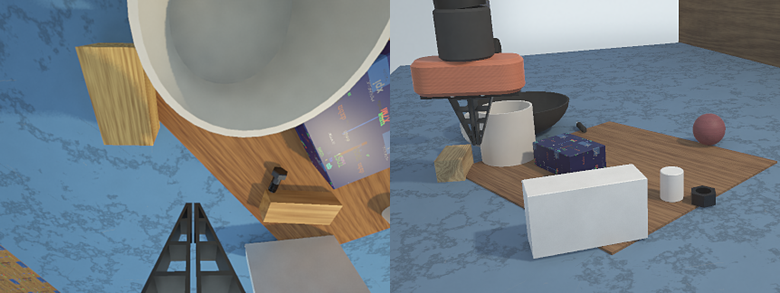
i need the depth for the box near (352, 129)
Round it. Write numbers in words.
Five inches
Can you measure the box near (352, 129) to the bolt near (276, 180)? Round it. Write numbers in words.
Three inches
The mug near (256, 57) and the bolt near (276, 180): which one is nearer to the camera?
The mug
The block near (120, 93) — depth? Round it. Write numbers in words.
Five inches
Determine whether the point at (257, 8) is positioned farther from the camera than the point at (293, 208).
Nope
Less than 10 inches from the camera: is that where the point at (265, 161) is?
Yep
How far off is the point at (389, 95) from whoever took this picture? Round it. Write numbers in words.
Four inches
